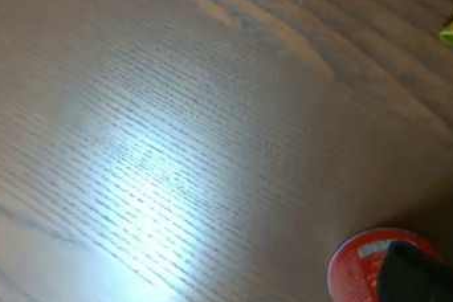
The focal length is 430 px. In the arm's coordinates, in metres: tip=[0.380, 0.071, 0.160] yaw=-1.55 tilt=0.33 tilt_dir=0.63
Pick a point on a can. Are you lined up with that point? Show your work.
Can: at (362, 253)
Going straight down, the gripper lands at: (231, 114)
Error right in the image ≈ 0.077 m
Error up in the image ≈ -0.072 m
Image right, in the arm's axes = (cos(yaw), sin(yaw)) = (cos(-1.55), sin(-1.55)) = (0.021, -1.000)
Image up, in the arm's axes = (-sin(yaw), cos(yaw)) = (1.000, 0.021)
Move = error right × image right + error up × image up = 0.077 × (0.021, -1.000) + (-0.072) × (1.000, 0.021) = (-0.070, -0.079) m
Target = tip + move = (0.380, 0.071) + (-0.070, -0.079) = (0.310, -0.008) m
Length of the move = √((-0.070)² + (-0.079)²) = 0.106 m
Lined up (within 0.02 m)? 0.106 ≥ 0.02, so no
